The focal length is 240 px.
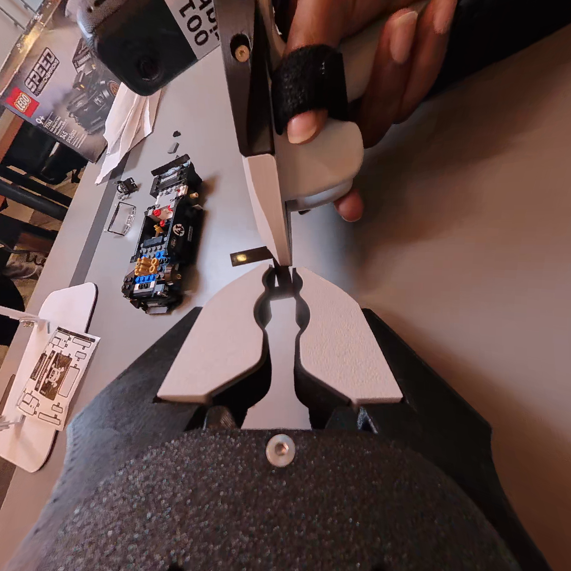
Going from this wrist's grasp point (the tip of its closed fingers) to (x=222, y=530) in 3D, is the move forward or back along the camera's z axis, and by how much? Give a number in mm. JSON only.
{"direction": "back", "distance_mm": 104}

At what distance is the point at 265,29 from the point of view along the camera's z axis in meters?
0.10

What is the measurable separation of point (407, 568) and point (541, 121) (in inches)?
8.37

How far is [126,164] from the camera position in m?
0.42

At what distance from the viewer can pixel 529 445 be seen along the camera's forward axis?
0.10 metres

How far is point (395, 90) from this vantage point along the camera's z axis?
0.12m

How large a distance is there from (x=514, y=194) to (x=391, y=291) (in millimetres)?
83

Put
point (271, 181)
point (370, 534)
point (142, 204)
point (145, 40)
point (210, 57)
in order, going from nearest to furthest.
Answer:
1. point (370, 534)
2. point (271, 181)
3. point (145, 40)
4. point (142, 204)
5. point (210, 57)

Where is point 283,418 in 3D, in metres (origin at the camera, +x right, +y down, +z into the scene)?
(-0.001, 0.087, 0.157)

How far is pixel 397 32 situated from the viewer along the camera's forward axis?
104 millimetres

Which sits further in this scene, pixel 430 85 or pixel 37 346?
pixel 37 346

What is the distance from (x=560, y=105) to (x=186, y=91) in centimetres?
45.8

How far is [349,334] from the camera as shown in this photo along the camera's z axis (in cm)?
8.3

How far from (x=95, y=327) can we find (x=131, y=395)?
31.7 cm

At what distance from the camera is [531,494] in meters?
0.10

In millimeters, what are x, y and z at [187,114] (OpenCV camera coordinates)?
(-148, -260, 363)

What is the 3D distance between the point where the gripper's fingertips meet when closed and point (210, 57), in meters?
0.45

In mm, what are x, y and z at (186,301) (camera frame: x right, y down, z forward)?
(-98, 16, 238)

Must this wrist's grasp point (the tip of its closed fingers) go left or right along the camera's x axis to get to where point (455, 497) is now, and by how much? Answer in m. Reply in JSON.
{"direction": "right", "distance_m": 0.032}

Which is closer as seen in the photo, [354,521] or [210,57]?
[354,521]

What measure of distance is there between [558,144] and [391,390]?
17.1 cm

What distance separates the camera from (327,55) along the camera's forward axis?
92 millimetres

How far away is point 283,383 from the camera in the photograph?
0.540 feet

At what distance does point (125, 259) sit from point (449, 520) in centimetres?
37.7

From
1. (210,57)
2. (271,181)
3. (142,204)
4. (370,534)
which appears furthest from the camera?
(210,57)

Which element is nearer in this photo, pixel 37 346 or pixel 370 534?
pixel 370 534

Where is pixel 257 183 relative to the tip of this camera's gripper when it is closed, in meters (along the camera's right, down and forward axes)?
(-0.011, -0.038, -0.032)
